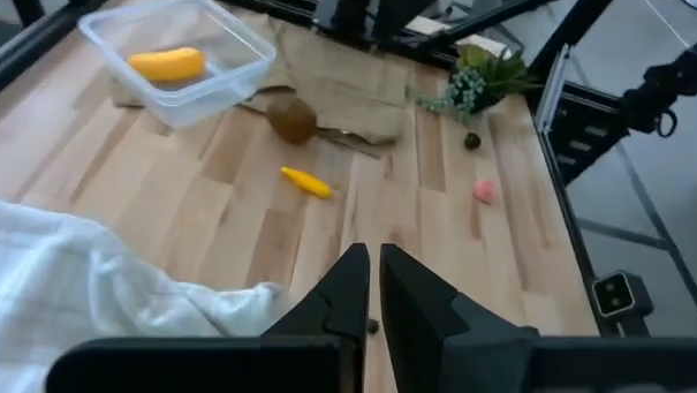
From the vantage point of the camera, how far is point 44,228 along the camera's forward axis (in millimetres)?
278

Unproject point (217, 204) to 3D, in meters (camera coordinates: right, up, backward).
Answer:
(-0.142, -0.009, -0.401)

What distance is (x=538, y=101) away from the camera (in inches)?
27.18

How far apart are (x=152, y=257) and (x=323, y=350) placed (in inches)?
14.41

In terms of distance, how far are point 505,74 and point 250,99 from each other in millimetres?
373

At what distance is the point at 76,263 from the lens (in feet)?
0.874

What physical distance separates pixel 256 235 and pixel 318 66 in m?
0.325

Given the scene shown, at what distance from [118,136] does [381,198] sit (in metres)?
0.315

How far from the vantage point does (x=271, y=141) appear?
0.476m

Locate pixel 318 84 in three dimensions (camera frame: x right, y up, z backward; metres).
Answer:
(-0.046, 0.169, -0.566)

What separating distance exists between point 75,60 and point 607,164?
2.745 metres

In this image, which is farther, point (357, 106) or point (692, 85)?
point (692, 85)

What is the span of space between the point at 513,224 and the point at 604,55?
3.414 metres

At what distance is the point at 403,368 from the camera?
3.18 inches

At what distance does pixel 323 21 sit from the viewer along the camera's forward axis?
25.30 inches

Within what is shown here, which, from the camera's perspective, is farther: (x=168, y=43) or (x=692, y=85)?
(x=692, y=85)

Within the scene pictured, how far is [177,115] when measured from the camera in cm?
41.7

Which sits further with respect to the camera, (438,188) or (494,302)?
(438,188)

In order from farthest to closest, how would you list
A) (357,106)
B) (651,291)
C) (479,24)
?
1. (651,291)
2. (479,24)
3. (357,106)

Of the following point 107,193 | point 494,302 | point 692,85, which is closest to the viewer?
point 107,193

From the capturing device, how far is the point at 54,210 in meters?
0.350

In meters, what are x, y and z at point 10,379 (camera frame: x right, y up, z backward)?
(-0.219, -0.119, -0.237)

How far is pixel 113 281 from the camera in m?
0.265
